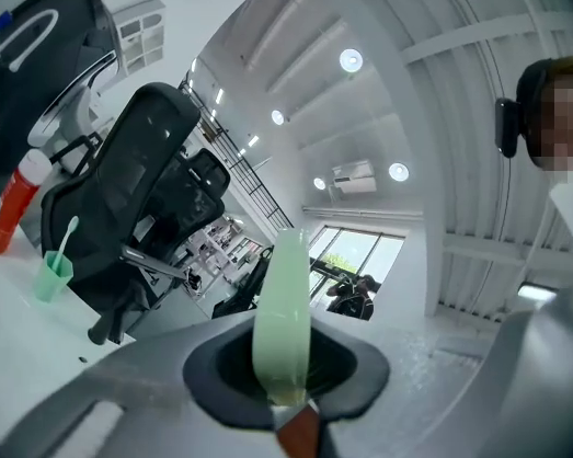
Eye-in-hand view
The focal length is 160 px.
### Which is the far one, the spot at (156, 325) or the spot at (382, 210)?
the spot at (382, 210)

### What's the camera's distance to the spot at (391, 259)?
3.93 m

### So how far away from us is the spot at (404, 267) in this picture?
3.32 m

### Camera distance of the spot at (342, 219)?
5.89 m

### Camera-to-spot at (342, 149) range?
5.06 m

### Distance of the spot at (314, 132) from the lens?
5.26 m

